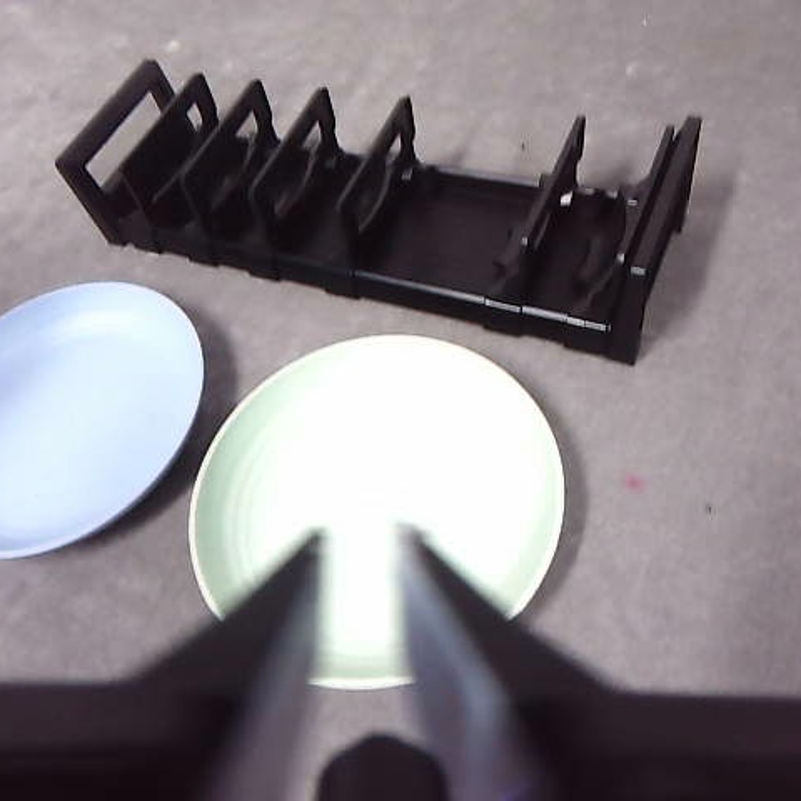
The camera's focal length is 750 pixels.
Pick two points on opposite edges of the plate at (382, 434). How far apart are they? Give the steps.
Actual size ≈ 20.2 cm
Edges: (210, 608), (536, 405)
Apparent size = √((536 − 210)² + (608 − 405)²) = 384 px
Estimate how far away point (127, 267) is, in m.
0.57
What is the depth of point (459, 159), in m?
0.56
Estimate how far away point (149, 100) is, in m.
0.64
